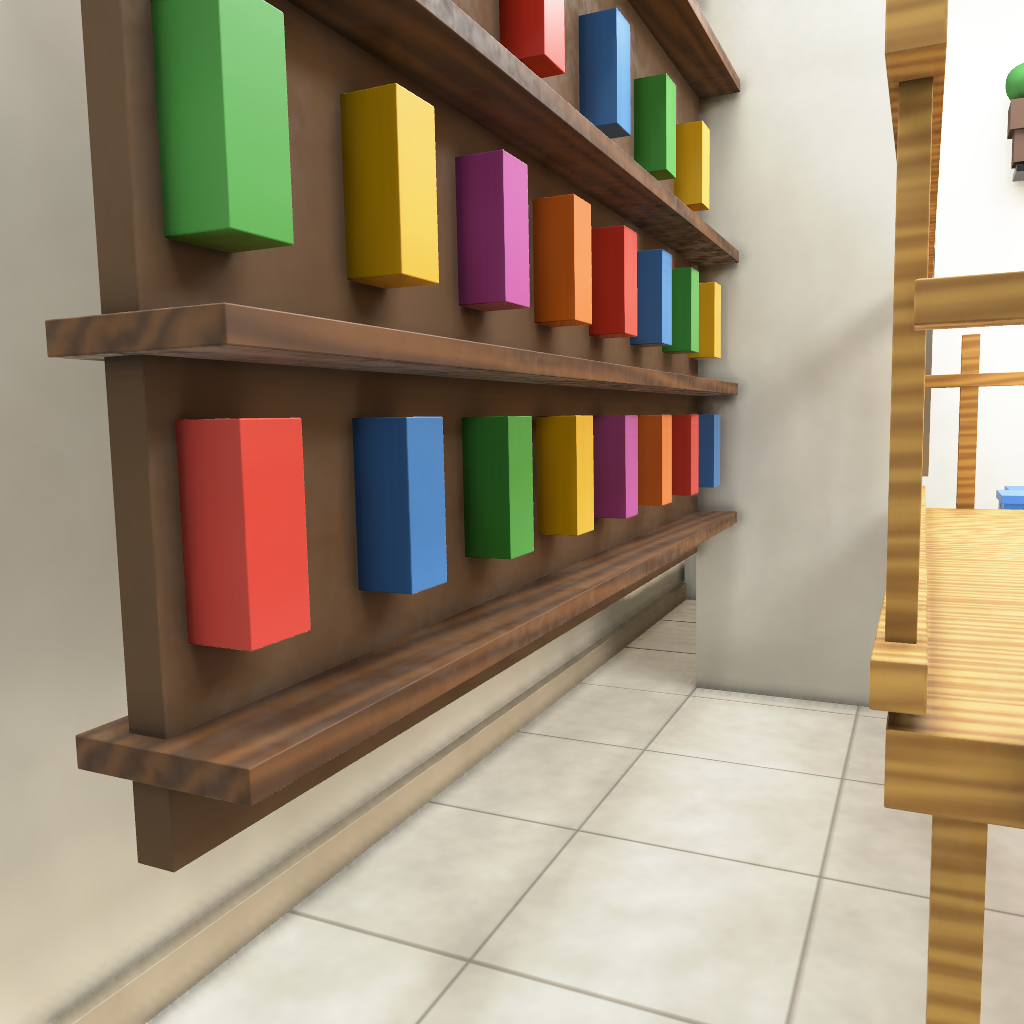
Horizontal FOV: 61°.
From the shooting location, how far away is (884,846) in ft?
5.893

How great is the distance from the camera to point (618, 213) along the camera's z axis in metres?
2.005

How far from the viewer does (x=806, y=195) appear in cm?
257.9

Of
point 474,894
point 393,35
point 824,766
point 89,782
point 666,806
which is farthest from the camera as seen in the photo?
point 824,766

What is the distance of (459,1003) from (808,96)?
98.01 inches

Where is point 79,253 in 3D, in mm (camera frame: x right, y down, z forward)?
(-593, -355, 1202)

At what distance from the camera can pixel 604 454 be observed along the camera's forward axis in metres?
1.875

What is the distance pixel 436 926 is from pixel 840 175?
88.57 inches

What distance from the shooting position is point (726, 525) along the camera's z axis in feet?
8.574

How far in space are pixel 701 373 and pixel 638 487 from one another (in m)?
0.774

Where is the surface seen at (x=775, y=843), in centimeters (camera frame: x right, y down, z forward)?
(54.7, 68.8, 181.8)

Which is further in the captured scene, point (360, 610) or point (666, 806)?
point (666, 806)

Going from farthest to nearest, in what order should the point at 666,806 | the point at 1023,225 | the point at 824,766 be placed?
the point at 1023,225 → the point at 824,766 → the point at 666,806

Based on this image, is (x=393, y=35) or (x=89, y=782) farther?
(x=89, y=782)

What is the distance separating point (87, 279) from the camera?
1214mm

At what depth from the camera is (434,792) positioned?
207.2 centimetres

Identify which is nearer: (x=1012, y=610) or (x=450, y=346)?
(x=450, y=346)

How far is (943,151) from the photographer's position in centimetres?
423.5

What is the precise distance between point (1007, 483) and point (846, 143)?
8.031 feet

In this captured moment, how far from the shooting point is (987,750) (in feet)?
2.659

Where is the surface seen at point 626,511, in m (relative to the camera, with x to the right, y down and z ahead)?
(0.245, -0.001, 1.871)

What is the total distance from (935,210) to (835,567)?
1456 millimetres

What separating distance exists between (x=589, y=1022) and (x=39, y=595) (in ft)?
3.240
